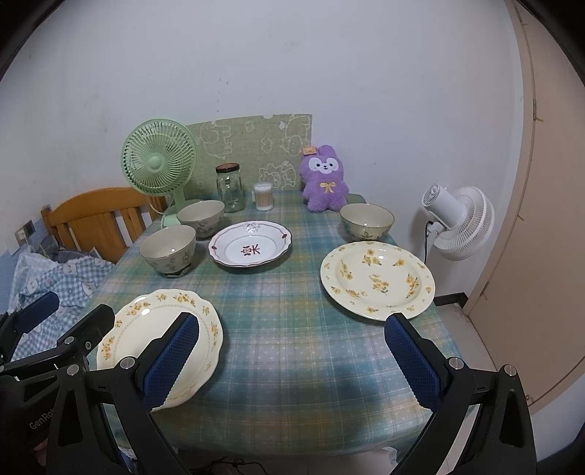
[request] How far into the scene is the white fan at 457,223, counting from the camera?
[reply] 61.3 cm.
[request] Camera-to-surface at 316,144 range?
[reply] 68.3 cm.
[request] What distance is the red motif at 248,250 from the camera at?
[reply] 48.5 cm.
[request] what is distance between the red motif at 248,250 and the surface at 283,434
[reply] 37.0 cm.
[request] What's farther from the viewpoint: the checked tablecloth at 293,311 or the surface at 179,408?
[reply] The checked tablecloth at 293,311.
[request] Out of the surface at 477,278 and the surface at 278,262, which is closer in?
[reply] The surface at 278,262.
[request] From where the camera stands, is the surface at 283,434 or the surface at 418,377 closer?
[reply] The surface at 418,377.
